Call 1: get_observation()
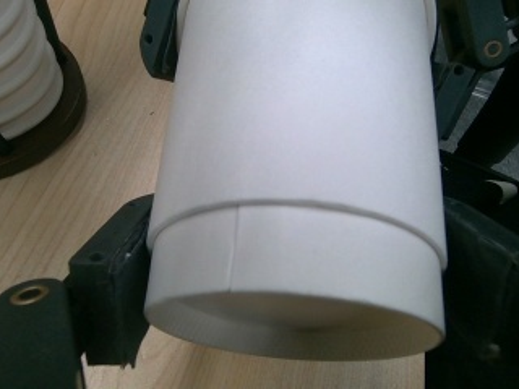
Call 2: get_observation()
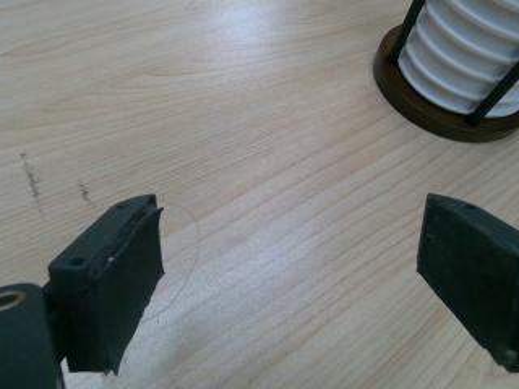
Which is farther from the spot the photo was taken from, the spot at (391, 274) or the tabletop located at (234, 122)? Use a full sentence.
Checking the spot at (391, 274) against the tabletop located at (234, 122), the farther from the camera turns out to be the tabletop located at (234, 122).
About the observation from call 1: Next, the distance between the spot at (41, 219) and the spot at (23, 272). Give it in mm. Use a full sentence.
The straight-line distance between the spot at (41, 219) and the spot at (23, 272) is 26 mm.
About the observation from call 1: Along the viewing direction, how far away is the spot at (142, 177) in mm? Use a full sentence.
The camera sees the spot at (142, 177) at a depth of 187 mm.
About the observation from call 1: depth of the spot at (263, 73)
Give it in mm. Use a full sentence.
The depth at the spot at (263, 73) is 66 mm.
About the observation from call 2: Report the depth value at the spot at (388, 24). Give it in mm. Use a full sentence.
Measured from the camera, the spot at (388, 24) is 273 mm away.
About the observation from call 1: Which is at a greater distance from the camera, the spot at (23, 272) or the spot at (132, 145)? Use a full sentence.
Of the spot at (23, 272) and the spot at (132, 145), the more distant from the viewpoint is the spot at (132, 145).
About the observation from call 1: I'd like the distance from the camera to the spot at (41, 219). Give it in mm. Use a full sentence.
The spot at (41, 219) lies at roughly 167 mm from the camera.
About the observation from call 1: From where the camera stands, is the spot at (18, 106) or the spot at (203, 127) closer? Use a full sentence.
Looking at the spot at (18, 106) and the spot at (203, 127), what sits nearer the lens is the spot at (203, 127).
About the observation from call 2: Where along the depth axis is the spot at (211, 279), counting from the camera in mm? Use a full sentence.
Along the camera's viewing axis, the spot at (211, 279) is 160 mm out.
